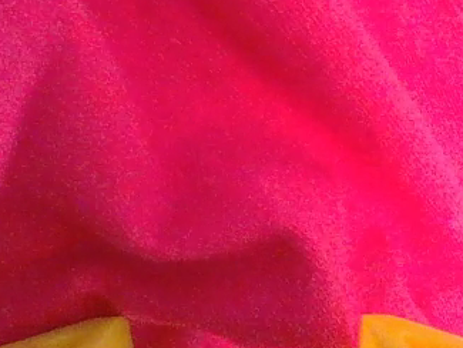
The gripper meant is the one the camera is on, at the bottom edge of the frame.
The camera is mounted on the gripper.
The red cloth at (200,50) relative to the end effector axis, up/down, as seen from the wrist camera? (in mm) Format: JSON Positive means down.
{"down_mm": -45}
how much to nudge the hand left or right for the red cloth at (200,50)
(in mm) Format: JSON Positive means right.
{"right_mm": -7}
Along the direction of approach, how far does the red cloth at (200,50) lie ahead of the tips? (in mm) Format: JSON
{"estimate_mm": 21}
